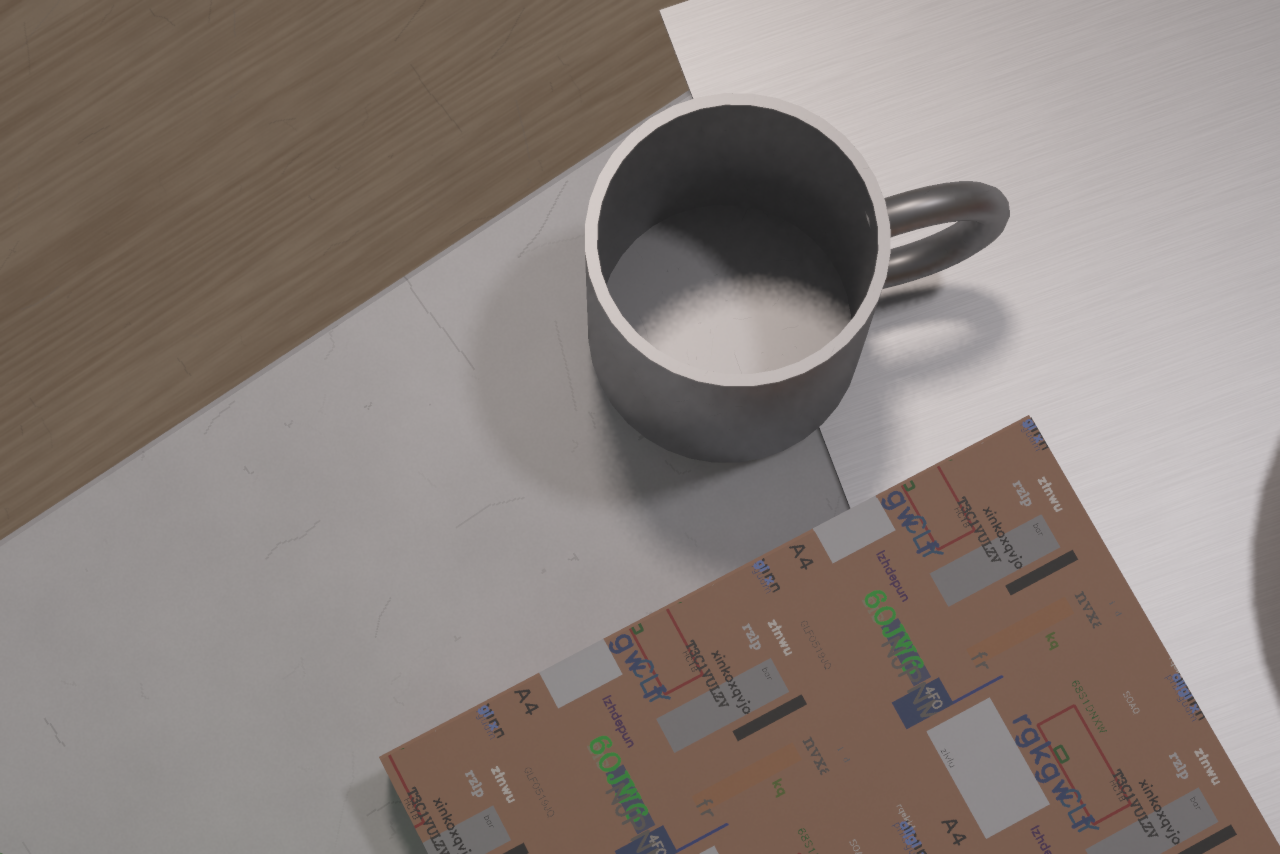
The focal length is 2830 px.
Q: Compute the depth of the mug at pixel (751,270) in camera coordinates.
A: 76.9 centimeters
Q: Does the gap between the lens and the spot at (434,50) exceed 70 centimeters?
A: yes
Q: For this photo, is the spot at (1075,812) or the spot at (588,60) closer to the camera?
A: the spot at (1075,812)
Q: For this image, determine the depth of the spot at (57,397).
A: 139.6 centimeters
